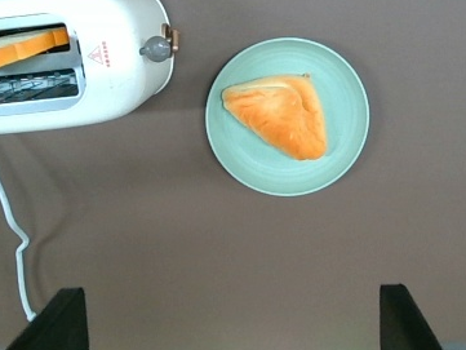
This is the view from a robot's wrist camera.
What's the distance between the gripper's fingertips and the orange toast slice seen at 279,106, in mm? approx. 429 mm
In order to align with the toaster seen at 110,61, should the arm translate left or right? left
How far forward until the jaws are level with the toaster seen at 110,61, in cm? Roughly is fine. approx. 31 cm
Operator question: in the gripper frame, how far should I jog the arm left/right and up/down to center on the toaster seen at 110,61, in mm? 136 mm left and 60 mm up
